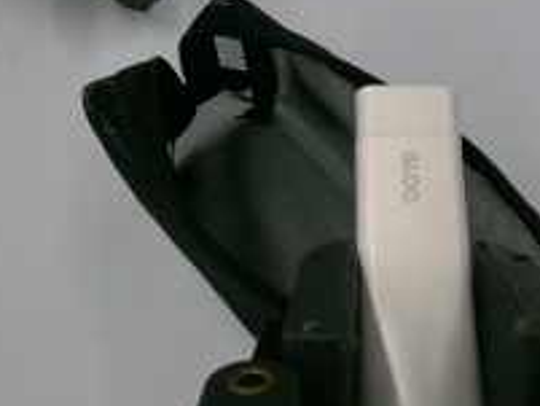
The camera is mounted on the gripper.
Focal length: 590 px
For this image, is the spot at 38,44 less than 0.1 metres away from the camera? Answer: no
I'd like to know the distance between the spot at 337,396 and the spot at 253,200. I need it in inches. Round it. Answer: roughly 6 inches
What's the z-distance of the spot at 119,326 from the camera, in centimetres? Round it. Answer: roughly 22 centimetres
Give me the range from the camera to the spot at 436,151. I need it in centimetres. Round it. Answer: roughly 12 centimetres
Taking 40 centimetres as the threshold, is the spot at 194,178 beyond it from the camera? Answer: no
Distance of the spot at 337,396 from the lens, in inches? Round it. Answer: roughly 3 inches
